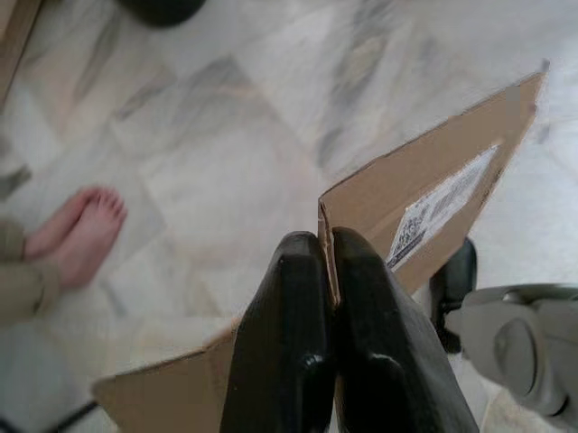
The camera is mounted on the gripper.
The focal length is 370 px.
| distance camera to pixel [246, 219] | 0.736m. |
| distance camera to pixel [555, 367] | 0.273m. |
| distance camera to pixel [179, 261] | 0.767m. |
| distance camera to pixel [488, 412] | 0.591m. |
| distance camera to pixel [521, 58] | 0.657m. |
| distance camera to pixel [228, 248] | 0.739m. |
